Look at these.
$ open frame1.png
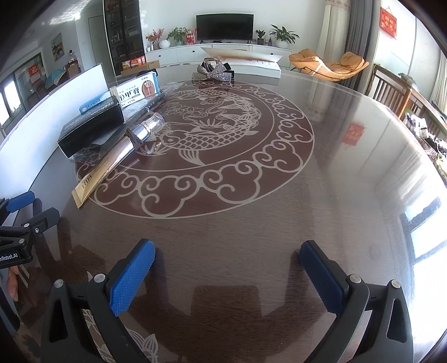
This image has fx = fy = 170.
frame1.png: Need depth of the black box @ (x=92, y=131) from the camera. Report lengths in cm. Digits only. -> 16.5
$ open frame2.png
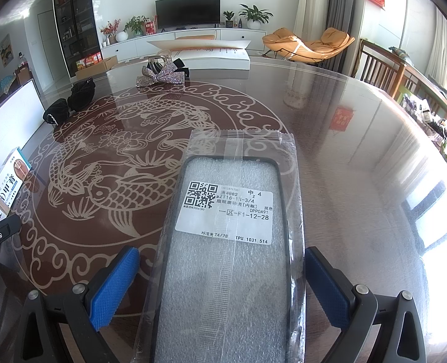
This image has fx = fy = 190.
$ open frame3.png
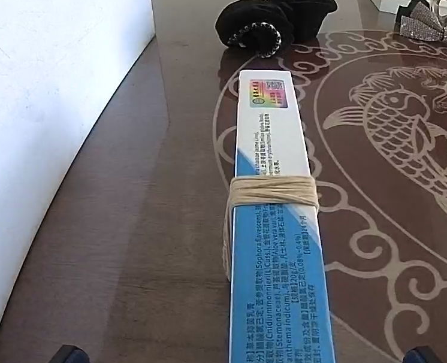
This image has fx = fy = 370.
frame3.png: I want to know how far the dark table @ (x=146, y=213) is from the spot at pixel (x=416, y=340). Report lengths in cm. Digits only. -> 11.9
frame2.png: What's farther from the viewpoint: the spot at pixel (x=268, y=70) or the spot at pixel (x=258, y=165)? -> spot at pixel (x=268, y=70)
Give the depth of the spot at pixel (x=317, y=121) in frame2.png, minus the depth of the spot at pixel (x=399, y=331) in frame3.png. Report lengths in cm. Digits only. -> 10.5
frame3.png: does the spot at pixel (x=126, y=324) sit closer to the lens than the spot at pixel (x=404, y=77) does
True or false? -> true
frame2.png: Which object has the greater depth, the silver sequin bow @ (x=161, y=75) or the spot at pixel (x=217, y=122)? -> silver sequin bow @ (x=161, y=75)
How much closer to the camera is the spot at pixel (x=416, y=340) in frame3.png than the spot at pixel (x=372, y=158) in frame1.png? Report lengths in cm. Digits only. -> 7.1
